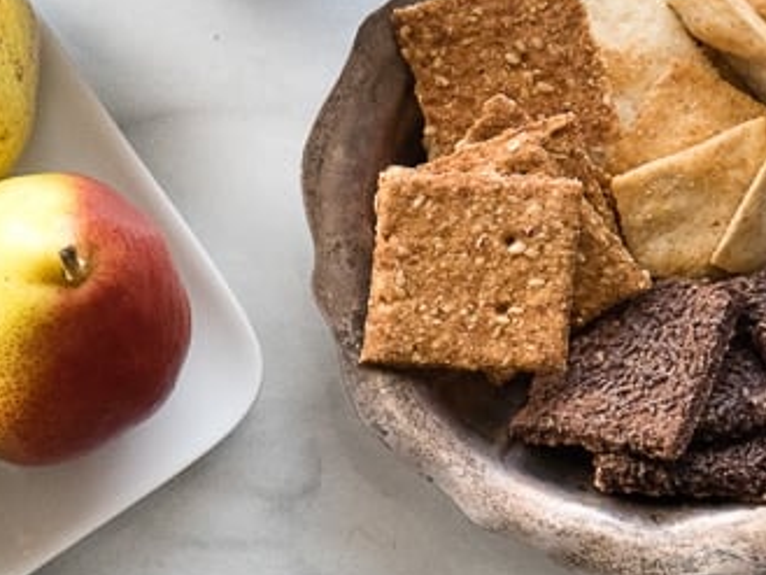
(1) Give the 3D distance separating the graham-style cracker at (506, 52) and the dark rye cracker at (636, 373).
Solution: 70 millimetres.
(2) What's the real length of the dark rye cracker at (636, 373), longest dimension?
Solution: 51 millimetres.
